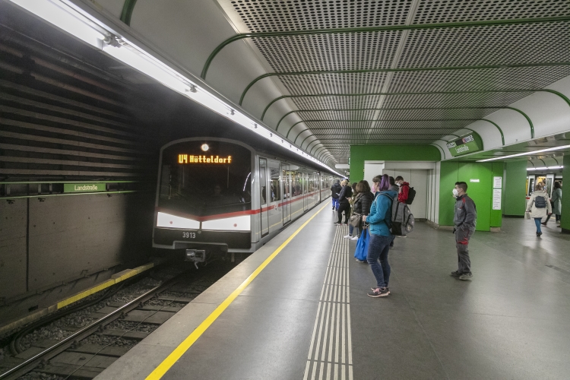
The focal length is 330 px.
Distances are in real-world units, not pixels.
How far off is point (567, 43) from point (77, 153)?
22.0ft

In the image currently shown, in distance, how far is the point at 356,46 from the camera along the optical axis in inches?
135

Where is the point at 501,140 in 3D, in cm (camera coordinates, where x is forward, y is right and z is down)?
(672, 447, -101)

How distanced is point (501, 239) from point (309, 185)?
8.20 metres

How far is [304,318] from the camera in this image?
361cm

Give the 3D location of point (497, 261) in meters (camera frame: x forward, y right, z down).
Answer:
(6.28, 4.08, 1.38)

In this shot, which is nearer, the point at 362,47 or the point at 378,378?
the point at 378,378

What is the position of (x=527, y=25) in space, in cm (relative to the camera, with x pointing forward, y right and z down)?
(286, 213, -144)

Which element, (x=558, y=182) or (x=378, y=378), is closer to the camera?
(x=378, y=378)

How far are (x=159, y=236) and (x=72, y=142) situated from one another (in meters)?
2.31

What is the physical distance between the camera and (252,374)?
261 cm

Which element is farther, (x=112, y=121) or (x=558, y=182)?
(x=558, y=182)

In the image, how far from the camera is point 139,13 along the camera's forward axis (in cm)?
252

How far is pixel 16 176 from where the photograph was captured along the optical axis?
15.1 ft

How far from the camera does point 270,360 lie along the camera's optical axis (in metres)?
2.80

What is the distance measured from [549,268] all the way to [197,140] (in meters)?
6.95

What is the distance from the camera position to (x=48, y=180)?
16.7ft

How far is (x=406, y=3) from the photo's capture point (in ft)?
8.56

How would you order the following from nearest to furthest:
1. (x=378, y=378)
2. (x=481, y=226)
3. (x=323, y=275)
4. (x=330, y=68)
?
(x=378, y=378) < (x=330, y=68) < (x=323, y=275) < (x=481, y=226)

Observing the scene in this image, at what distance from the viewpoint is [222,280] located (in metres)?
4.91

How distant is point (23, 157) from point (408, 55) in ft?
17.3

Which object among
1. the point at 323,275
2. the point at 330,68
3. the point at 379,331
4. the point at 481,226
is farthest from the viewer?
the point at 481,226

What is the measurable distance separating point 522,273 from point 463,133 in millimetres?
4026
